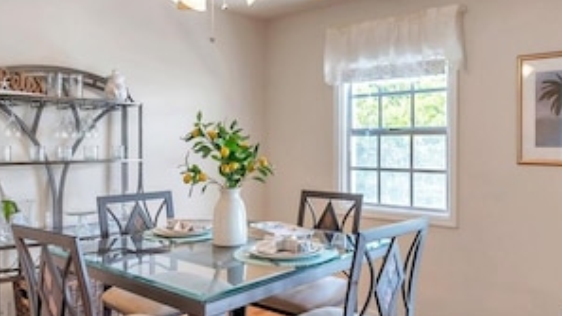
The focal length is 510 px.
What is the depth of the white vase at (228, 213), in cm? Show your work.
Endpoints: (230, 187), (229, 247)
Physical span ~ 25.5 cm
Span in pixels = sqrt((230 - 229)**2 + (247 - 187)**2) = 60 px
Depth = focal length * physical span / span in pixels = 510 * 25.5 / 60 = 216.8 cm
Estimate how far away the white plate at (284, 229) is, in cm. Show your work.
Endpoints: (249, 230), (313, 230)
Physical span ~ 31.1 cm
Span in pixels = 313 - 249 = 64 px
Depth = focal length * physical span / span in pixels = 510 * 31.1 / 64 = 247.8 cm
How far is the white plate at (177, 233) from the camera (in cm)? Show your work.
Endpoints: (151, 233), (210, 233)
Physical span ~ 27.4 cm
Span in pixels = 210 - 151 = 59 px
Depth = focal length * physical span / span in pixels = 510 * 27.4 / 59 = 236.8 cm
